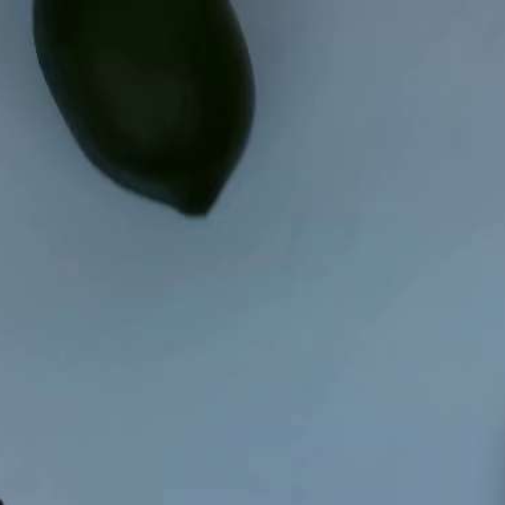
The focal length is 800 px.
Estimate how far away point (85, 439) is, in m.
0.291
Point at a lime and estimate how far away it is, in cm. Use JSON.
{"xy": [142, 99], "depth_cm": 22.5}
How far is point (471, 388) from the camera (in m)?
0.300
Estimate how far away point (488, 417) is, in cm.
30.2
